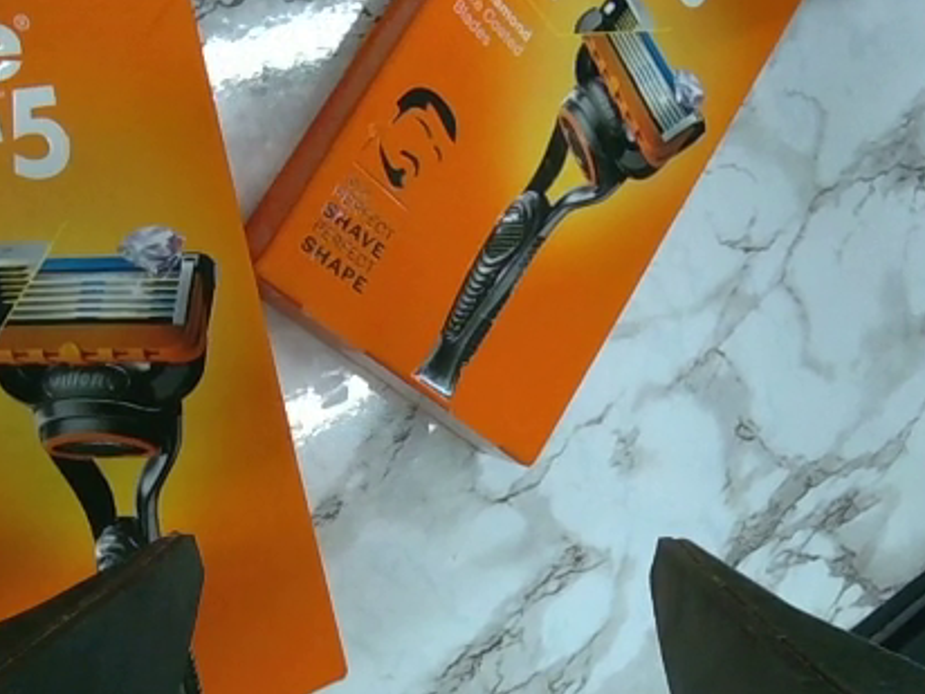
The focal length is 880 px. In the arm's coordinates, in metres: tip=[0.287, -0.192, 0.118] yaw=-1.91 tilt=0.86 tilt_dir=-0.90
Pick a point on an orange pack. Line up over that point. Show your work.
Orange pack: pixel (468, 214)
Going straight down, the gripper lands at: (265, 477)
Offset right in the picture: about 0.057 m
Offset up in the picture: about 0.065 m
Picture right, in the arm's axes = (cos(yaw), sin(yaw)) = (cos(-1.91), sin(-1.91)) = (-0.333, -0.943)
Picture up, in the arm's axes = (-sin(yaw), cos(yaw)) = (0.943, -0.333)
Move = offset right * picture right + offset up * picture up = 0.057 * (-0.333, -0.943) + 0.065 * (0.943, -0.333) = (0.042, -0.075) m
Goal = tip + move = (0.287, -0.192) + (0.042, -0.075) = (0.329, -0.267) m
Distance to move = sqrt(0.042^2 + (-0.075)^2) = 0.086 m
Lined up to begin with (within 0.02 m)? 0.086 >= 0.02, so no
